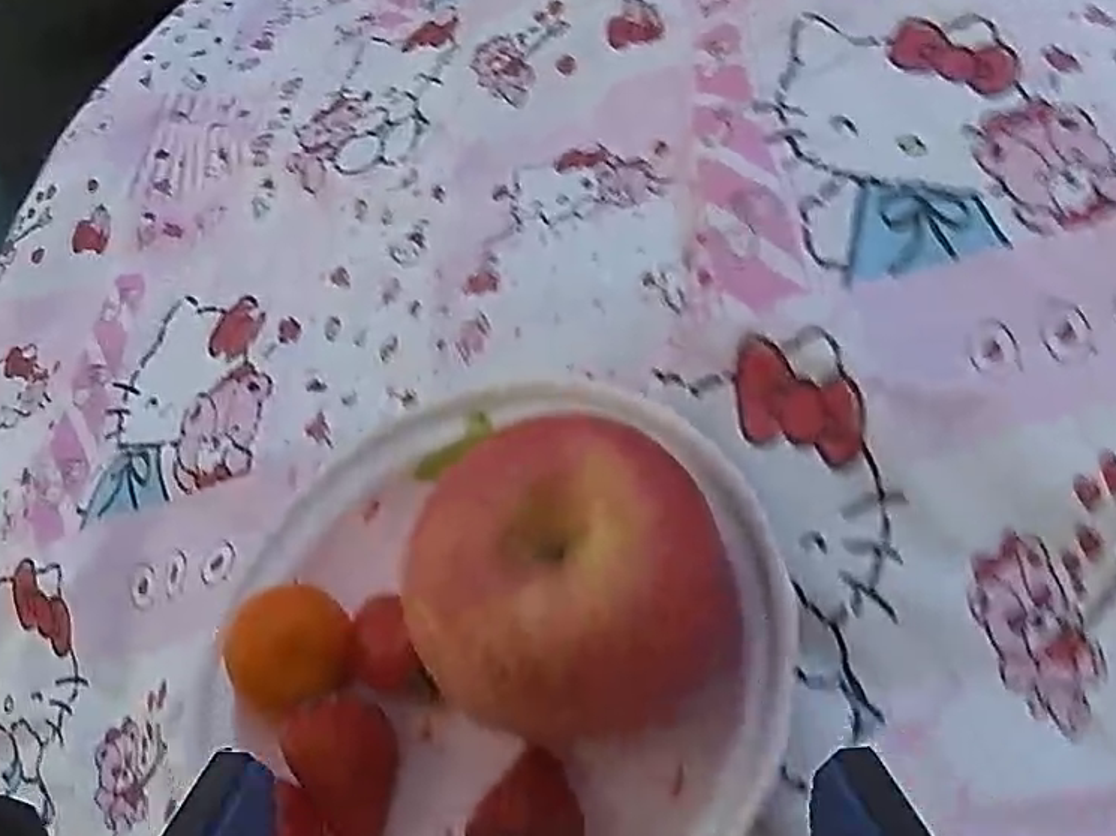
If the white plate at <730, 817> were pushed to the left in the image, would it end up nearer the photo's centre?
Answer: yes
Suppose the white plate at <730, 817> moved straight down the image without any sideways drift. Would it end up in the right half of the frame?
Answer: yes
